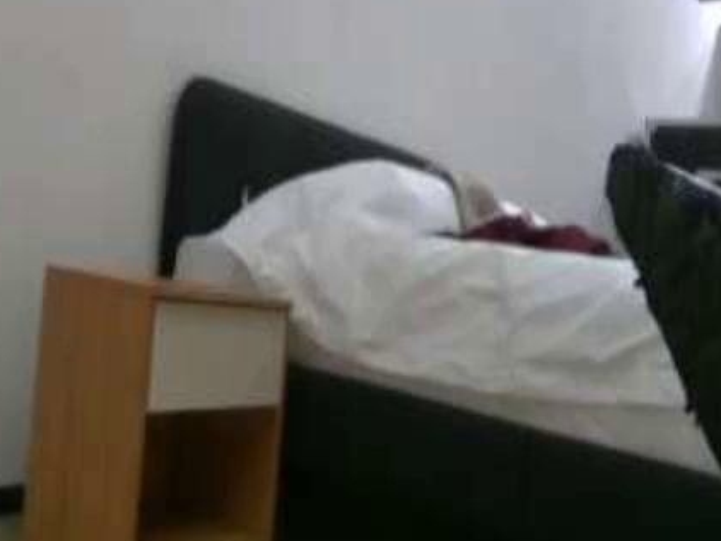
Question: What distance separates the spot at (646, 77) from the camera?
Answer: 416 centimeters.

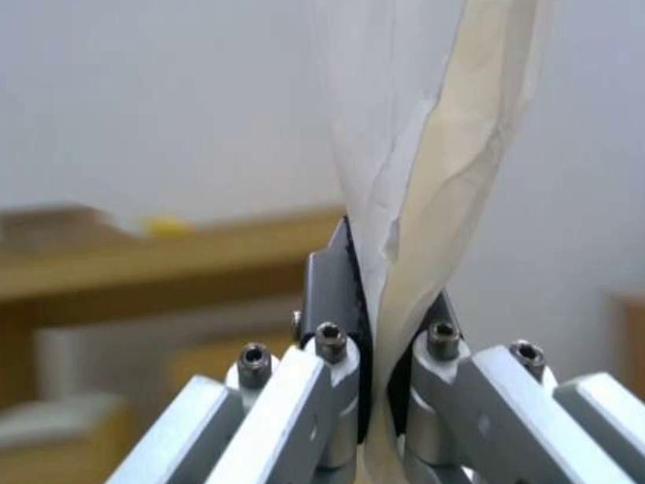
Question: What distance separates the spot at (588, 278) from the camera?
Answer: 156 centimeters.

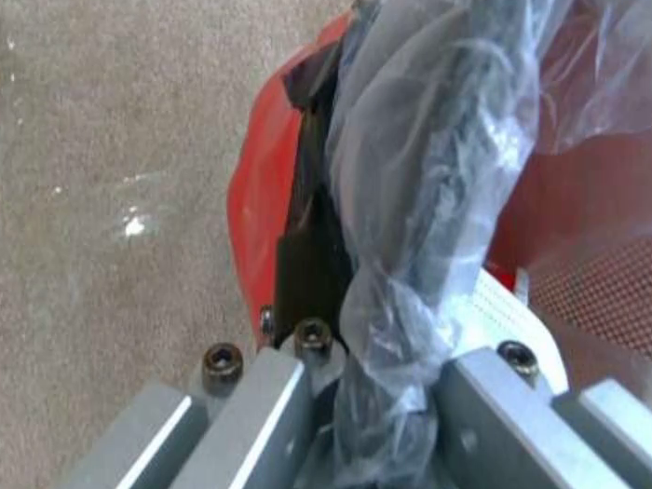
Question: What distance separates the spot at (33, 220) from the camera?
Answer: 35 centimeters.

